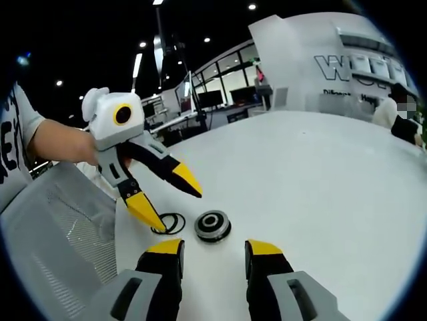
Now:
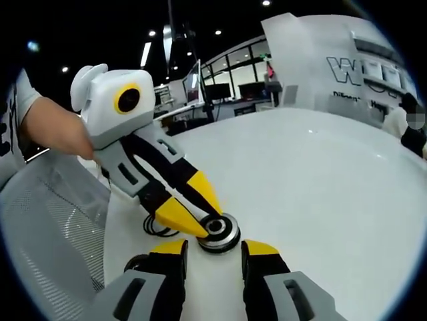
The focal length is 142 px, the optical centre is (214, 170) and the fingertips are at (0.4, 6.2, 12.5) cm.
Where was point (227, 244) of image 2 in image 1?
[220, 234]
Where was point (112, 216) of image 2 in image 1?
[120, 224]
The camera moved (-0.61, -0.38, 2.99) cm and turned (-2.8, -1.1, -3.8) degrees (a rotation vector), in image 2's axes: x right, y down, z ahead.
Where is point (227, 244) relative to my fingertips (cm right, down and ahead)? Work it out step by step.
In image 1: (220, 234)
Lens distortion: too large to triangulate
Estimated depth ≈ 11.2 cm
Right of the camera ≈ 1.1 cm
Down from the camera ≈ 6.5 cm
Offset = (right, down, depth) − fingertips = (1.1, 6.5, 11.2) − (0.4, 6.2, 12.5) = (0.7, 0.3, -1.3) cm
Between the fingers? yes
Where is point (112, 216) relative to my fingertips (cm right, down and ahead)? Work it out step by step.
In image 1: (120, 224)
Lens distortion: noticeable, but triangulation still works here
With the camera's turn undone = (120, 224) rotated by (2.8, 1.1, 3.8) degrees = (122, 210)
Shift in x = 122 − 112 = 10 px
Pixels from centre = 122 − 214 = -92 px
Depth = (focal length × move right − pixels from centre × move ahead) / shift = (142 × (-0.61) − (-92) × 2.99) / 10 = (-86.62 − (-275.08)) / 10 = 188.46 / 10 = 18.8 cm
Right of the camera ≈ -17.6 cm
Down from the camera ≈ 7.9 cm
Offset = (right, down, depth) − fingertips = (-17.6, 7.9, 18.8) − (0.4, 6.2, 12.5) = (-18.0, 1.7, 6.3) cm
Between the fingers? no
